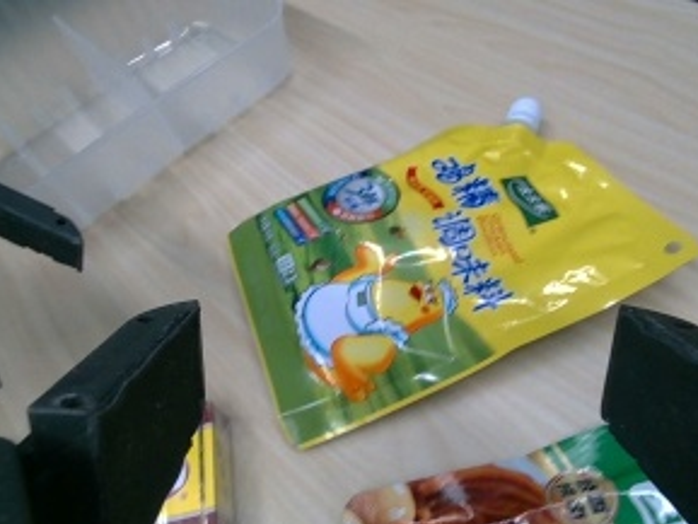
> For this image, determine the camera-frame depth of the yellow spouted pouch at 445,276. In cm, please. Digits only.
25.6
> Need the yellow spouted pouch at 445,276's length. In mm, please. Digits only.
199
